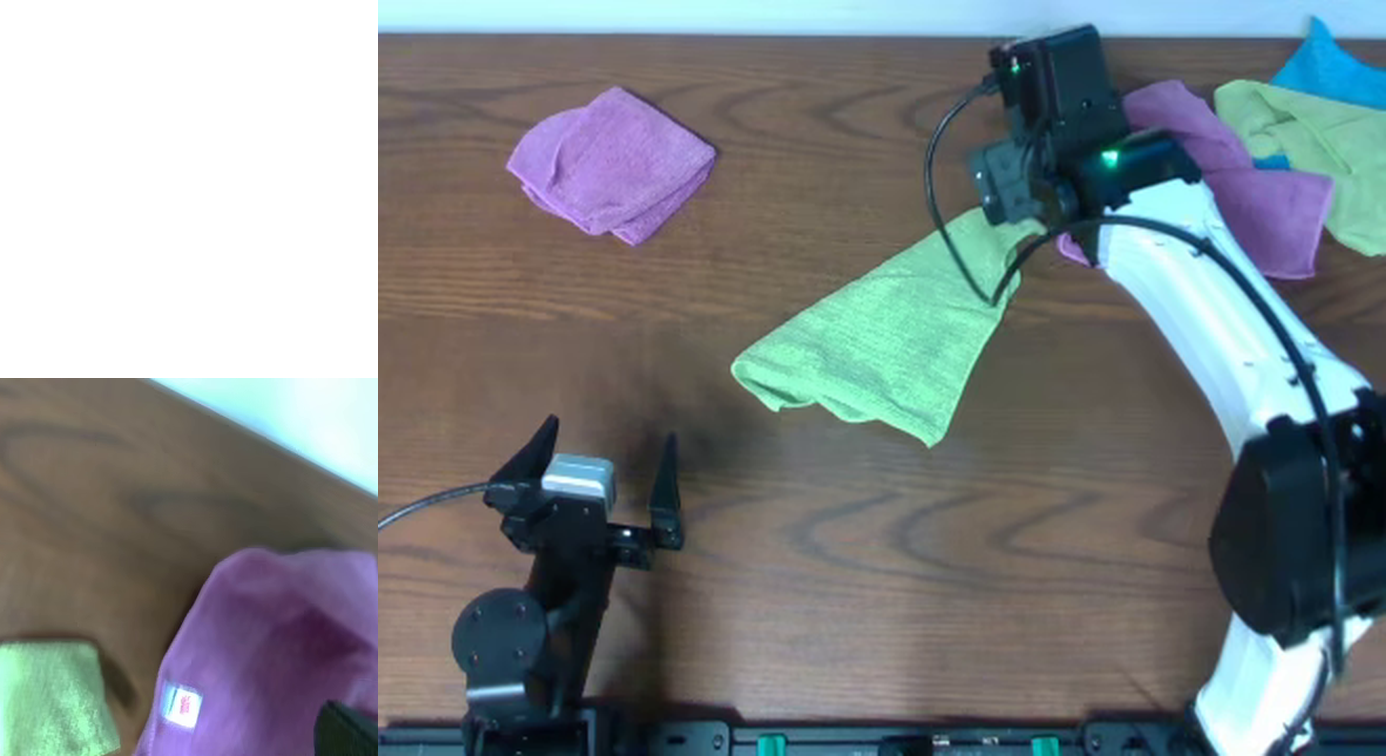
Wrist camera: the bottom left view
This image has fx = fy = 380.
[request] Could you tell me how far to the left or right the white tag at <182, 708> is from the fingers? In centimeters, please.
[reply] Right: 1.9 cm.
[request] What is the remaining forward travel for the fingers to reach the white tag at <182, 708>? In centimeters, please.
[reply] 11.2 cm.
